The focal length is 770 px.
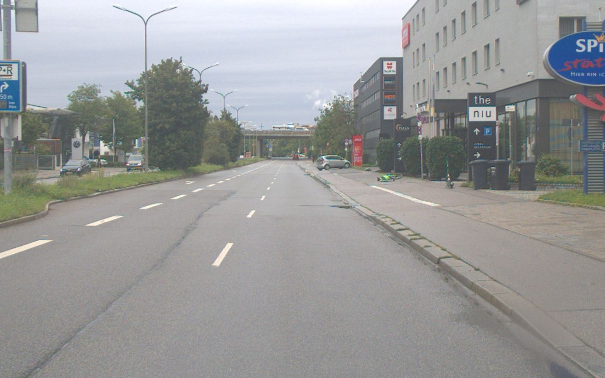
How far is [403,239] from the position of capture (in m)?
15.0

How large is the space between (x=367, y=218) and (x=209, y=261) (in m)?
8.90

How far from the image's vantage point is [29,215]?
1787cm

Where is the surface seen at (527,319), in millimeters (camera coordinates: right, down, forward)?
(2098, 1154, 7312)

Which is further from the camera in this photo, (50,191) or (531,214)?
(50,191)

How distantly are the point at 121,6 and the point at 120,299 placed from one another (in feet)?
139

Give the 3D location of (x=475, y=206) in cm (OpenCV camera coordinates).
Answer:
(462, 45, 2086)

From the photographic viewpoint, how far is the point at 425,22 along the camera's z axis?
71617 mm

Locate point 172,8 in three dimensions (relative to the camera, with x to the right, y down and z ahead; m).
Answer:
(-8.20, -10.83, 48.33)

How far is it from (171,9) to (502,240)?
128ft

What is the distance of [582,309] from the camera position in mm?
7337

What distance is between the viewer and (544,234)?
1342 centimetres

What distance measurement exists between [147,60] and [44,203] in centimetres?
2733

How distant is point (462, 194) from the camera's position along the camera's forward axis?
26.5 metres

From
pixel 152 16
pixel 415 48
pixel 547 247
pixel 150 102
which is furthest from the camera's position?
pixel 415 48

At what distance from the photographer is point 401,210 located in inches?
831

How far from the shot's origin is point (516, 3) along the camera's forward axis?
4257 centimetres

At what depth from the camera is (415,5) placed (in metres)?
75.4

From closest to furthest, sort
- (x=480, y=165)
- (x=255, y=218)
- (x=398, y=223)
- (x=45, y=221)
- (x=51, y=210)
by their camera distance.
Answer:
(x=398, y=223) < (x=45, y=221) < (x=255, y=218) < (x=51, y=210) < (x=480, y=165)

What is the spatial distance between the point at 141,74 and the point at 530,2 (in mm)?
29611

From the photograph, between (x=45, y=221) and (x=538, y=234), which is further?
(x=45, y=221)

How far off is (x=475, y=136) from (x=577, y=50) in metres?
10.5
